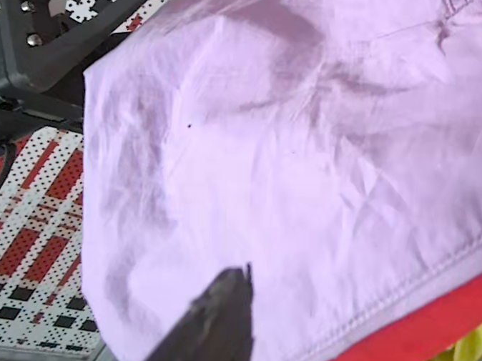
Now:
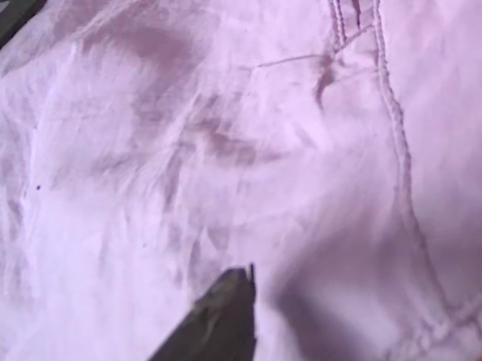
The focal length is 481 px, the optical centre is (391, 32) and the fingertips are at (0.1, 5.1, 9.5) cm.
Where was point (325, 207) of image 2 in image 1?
[453, 115]
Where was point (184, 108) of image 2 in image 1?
[313, 71]
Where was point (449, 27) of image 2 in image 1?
out of view
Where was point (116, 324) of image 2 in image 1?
[270, 212]
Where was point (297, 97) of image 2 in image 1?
[419, 48]
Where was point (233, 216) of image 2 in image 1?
[367, 129]
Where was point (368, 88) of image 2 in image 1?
out of view
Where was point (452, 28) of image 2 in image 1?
out of view
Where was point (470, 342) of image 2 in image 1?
out of view
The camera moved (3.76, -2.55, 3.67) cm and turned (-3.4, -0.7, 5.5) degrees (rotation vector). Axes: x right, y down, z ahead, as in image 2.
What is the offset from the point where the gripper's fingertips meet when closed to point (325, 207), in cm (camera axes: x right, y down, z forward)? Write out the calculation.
In image 1: (453, 115)
Lens distortion: small
Corrected for the turn = (453, 115) rotated by (3.4, 0.7, -5.5) degrees = (465, 79)
Shift in x = 465 - 325 = 140 px
Pixels from centre = 465 - 391 = 74 px
Depth = (focal length * move right - pixels from centre * move ahead) / shift = (481 * 3.76 - 74 * 3.67) / 140 = (1808.56 - 271.58) / 140 = 1536.98 / 140 = 11.0 cm
Right of the camera: about -1.5 cm
Down from the camera: about 3.7 cm
From the fingertips = (right, down, depth) - fingertips = (-1.5, 3.7, 11.0) - (0.1, 5.1, 9.5) = (-1.6, -1.4, 1.5) cm
If I closed now, would that point be between the fingertips? no
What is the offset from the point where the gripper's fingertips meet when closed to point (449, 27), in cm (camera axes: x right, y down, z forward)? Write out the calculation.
In image 1: out of view, so can't triangulate
Estimated depth: about 11.3 cm
Right of the camera = (x - centre x) * depth / focal length = (449 - 391) * 11.3 / 481 = 1.4 cm
Down from the camera = (y - centre y) * depth / focal length = (27 - 32) * 11.3 / 481 = -0.1 cm
From the fingertips = (right, down, depth) - fingertips = (1.4, -0.1, 11.3) - (0.1, 5.1, 9.5) = (1.3, -5.2, 1.8) cm
If I closed now, would that point be between the fingertips? no
